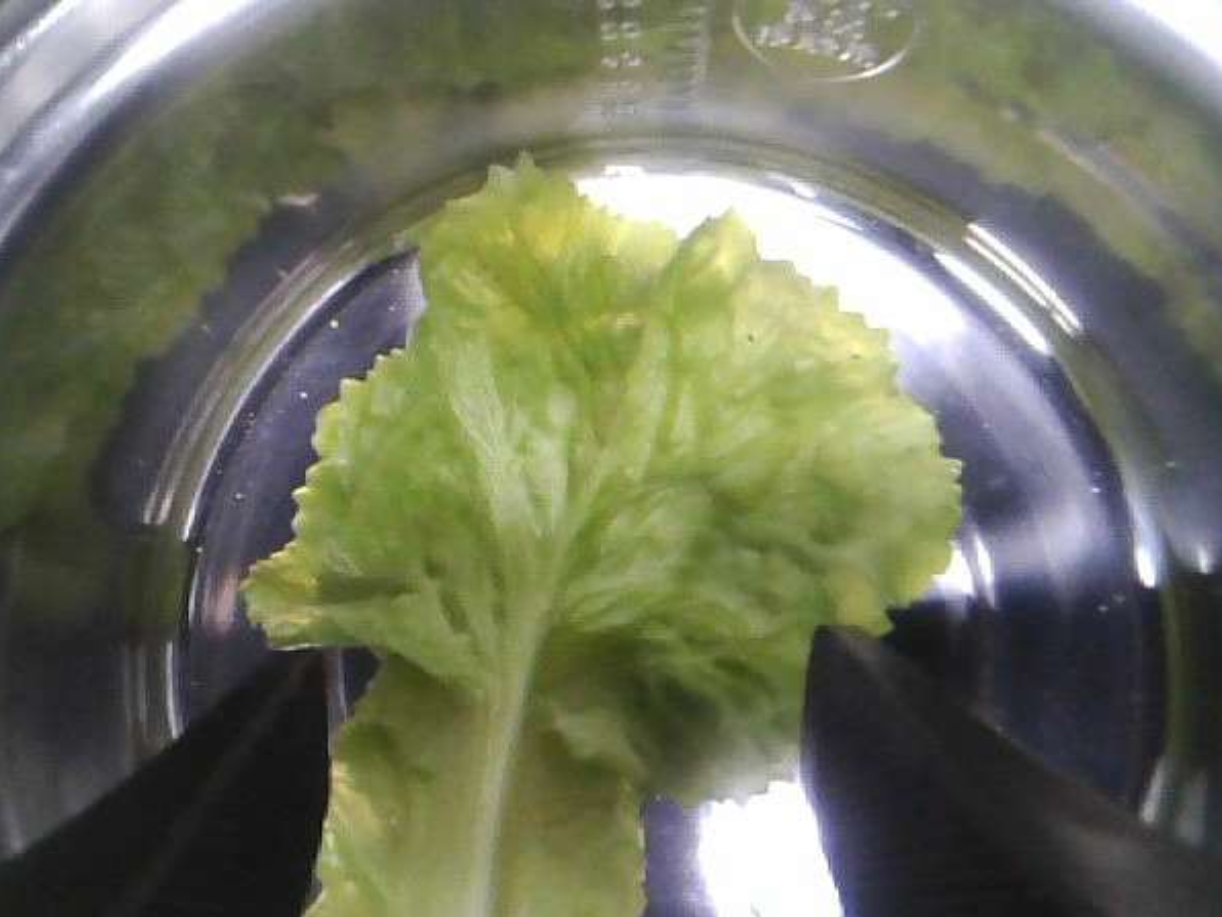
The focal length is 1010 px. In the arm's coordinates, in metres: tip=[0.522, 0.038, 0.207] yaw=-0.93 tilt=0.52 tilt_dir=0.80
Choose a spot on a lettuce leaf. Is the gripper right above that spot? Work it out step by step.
Lettuce leaf: at (605, 472)
Where the gripper would land: (567, 693)
Error right in the image ≈ 0.005 m
Error up in the image ≈ 0.029 m
Image right, in the arm's axes = (cos(yaw), sin(yaw)) = (cos(-0.93), sin(-0.93)) = (0.598, -0.802)
Image up, in the arm's axes = (-sin(yaw), cos(yaw)) = (0.802, 0.598)
Move = error right * image right + error up * image up = 0.005 * (0.598, -0.802) + 0.029 * (0.802, 0.598) = (0.026, 0.013) m
Goal = tip + move = (0.522, 0.038) + (0.026, 0.013) = (0.548, 0.051) m
Distance to move = sqrt(0.026^2 + 0.013^2) = 0.029 m
Lined up (within 0.02 m)? 0.029 >= 0.02, so no
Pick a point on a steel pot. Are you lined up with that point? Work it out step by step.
Steel pot: at (1159, 308)
Where the gripper would land: (567, 693)
Error right in the image ≈ 0.078 m
Error up in the image ≈ 0.051 m
Image right, in the arm's axes = (cos(yaw), sin(yaw)) = (cos(-0.93), sin(-0.93)) = (0.598, -0.802)
Image up, in the arm's axes = (-sin(yaw), cos(yaw)) = (0.802, 0.598)
Move = error right * image right + error up * image up = 0.078 * (0.598, -0.802) + 0.051 * (0.802, 0.598) = (0.088, -0.032) m
Goal = tip + move = (0.522, 0.038) + (0.088, -0.032) = (0.610, 0.006) m
Distance to move = sqrt(0.088^2 + (-0.032)^2) = 0.094 m
Lined up (within 0.02 m)? 0.094 >= 0.02, so no
